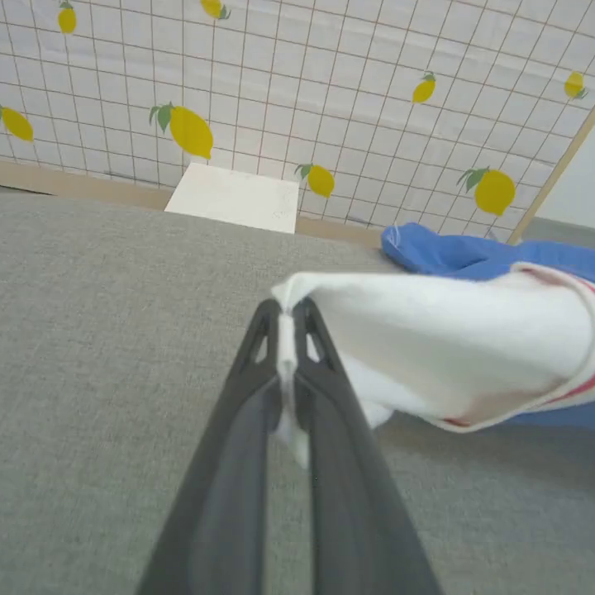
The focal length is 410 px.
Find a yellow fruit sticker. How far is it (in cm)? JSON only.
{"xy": [493, 195], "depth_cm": 70.4}
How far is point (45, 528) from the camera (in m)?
0.148
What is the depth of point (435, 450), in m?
0.187
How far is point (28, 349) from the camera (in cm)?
20.1
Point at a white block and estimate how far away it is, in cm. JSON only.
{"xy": [222, 195], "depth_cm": 66.7}
